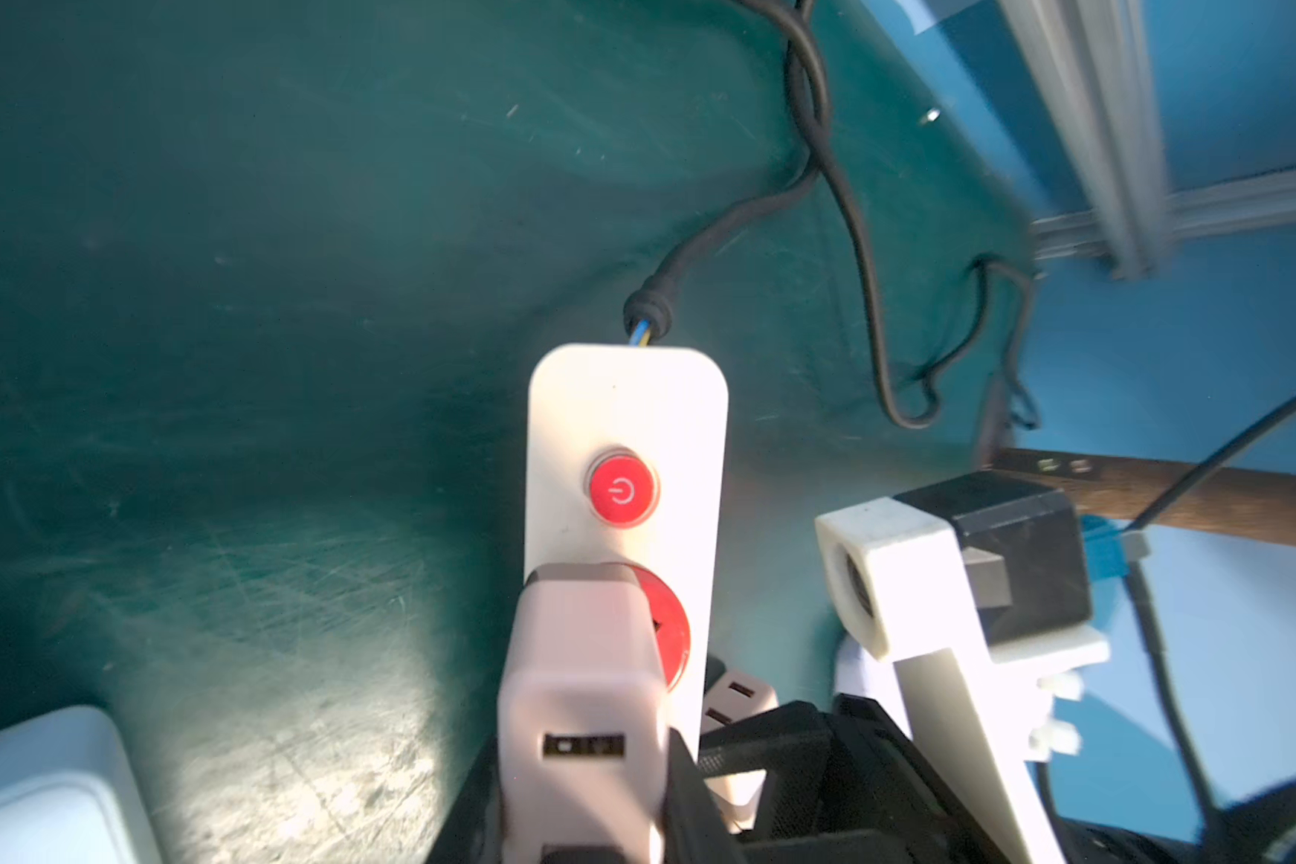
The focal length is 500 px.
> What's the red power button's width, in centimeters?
1.3
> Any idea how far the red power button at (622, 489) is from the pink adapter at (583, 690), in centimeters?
4.2
